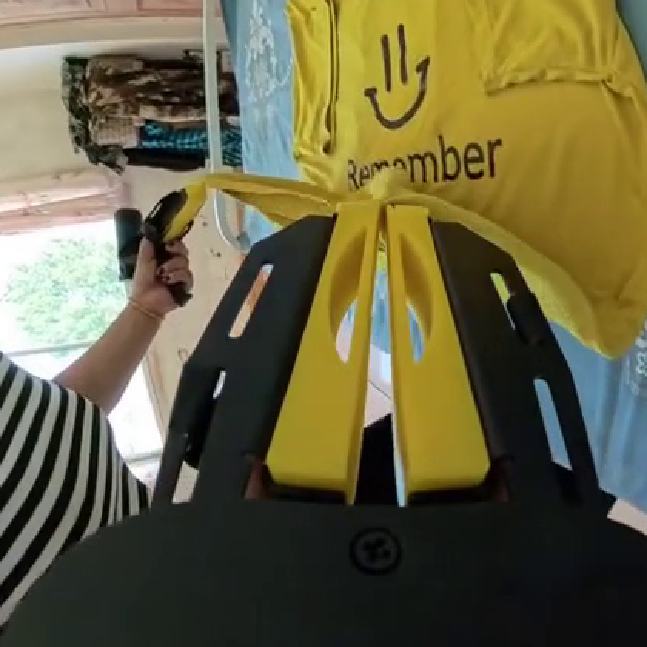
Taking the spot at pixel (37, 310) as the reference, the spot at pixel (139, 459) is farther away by 3 feet.
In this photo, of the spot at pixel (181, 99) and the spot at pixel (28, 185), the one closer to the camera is the spot at pixel (181, 99).
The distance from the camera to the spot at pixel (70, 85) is 7 feet.
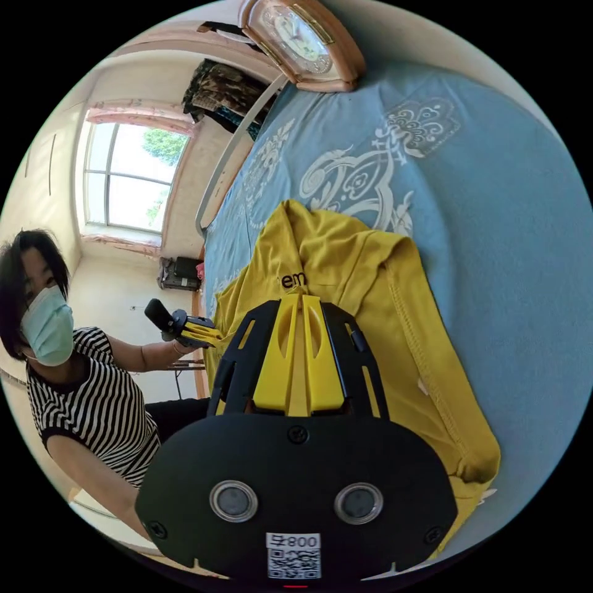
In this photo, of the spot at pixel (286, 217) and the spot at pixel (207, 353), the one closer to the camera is the spot at pixel (286, 217).
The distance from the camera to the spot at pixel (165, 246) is 11 feet.
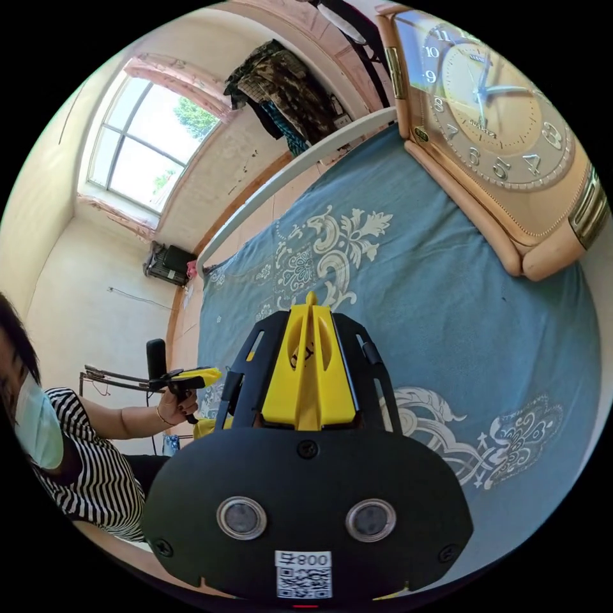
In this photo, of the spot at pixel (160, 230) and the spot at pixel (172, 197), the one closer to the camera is the spot at pixel (172, 197).
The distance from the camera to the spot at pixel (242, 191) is 8 feet.
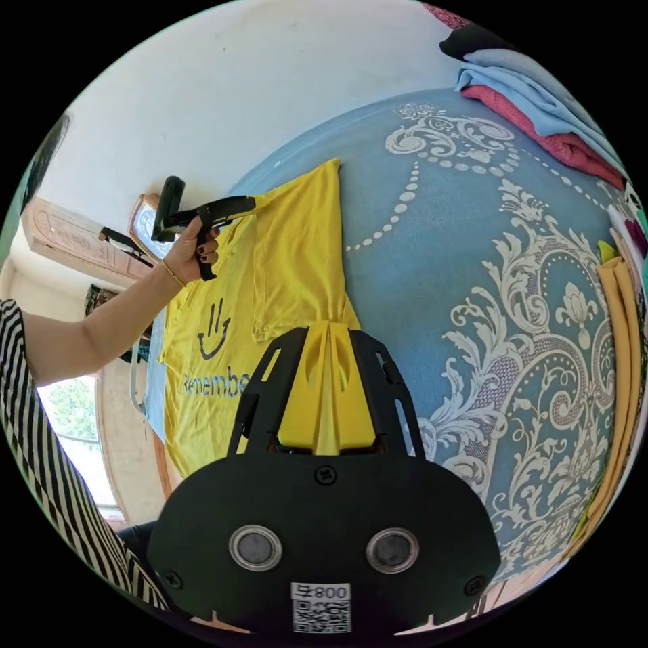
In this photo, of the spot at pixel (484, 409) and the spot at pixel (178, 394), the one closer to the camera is the spot at pixel (484, 409).
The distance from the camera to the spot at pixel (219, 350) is 1 foot.
